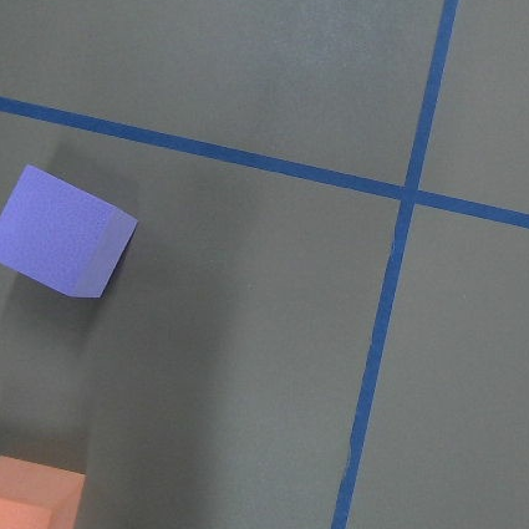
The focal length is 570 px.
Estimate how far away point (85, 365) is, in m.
0.40
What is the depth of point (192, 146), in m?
0.41
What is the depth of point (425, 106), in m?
0.42
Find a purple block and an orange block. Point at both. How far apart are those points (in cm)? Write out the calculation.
Purple block: pixel (57, 233), depth ≈ 34.5 cm
Orange block: pixel (9, 510), depth ≈ 33.4 cm
Offset across the image ≈ 16.4 cm
Depth offset = 34.5 - 33.4 = 1.1 cm
Total distance = sqrt(offset across the image^2 + depth offset^2) = sqrt(16.4^2 + 1.1^2) = 16.4 cm
